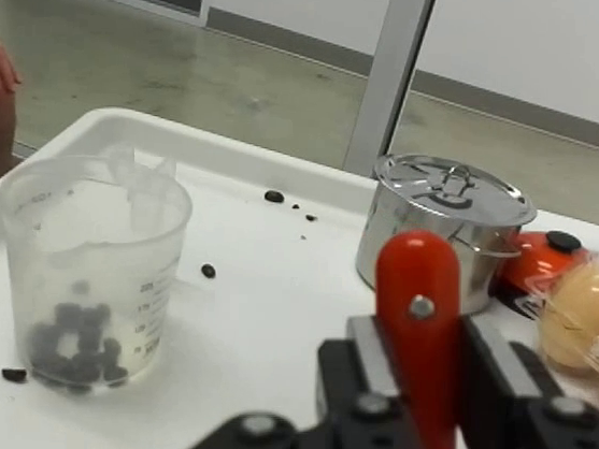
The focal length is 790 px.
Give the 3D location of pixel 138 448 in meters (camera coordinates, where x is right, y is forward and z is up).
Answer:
(-0.068, 0.326, -0.095)

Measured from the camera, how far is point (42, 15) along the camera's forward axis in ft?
9.519

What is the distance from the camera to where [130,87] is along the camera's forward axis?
2.486m

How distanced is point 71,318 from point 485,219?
0.239 meters

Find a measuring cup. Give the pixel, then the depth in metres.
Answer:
[90, 274], 0.315 metres

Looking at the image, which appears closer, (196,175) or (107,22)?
(196,175)

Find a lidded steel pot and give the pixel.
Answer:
(446, 221)

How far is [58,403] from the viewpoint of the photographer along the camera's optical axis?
0.339 m

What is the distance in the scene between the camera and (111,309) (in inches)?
12.88

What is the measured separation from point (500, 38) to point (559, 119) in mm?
369

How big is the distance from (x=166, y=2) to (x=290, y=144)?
113.5 centimetres

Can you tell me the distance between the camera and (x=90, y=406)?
34.2 cm

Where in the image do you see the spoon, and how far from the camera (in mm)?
(419, 274), 164 mm

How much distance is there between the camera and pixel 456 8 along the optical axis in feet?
9.555

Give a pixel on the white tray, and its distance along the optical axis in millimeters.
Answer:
(102, 129), 555 millimeters

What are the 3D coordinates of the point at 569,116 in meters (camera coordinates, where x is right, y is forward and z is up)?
(0.977, 2.940, 0.388)

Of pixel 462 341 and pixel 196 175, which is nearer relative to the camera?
pixel 462 341

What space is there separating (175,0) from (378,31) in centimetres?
81.5

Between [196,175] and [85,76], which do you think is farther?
[85,76]

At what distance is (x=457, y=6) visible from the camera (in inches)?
114.56

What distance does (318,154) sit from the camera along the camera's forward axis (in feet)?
7.711
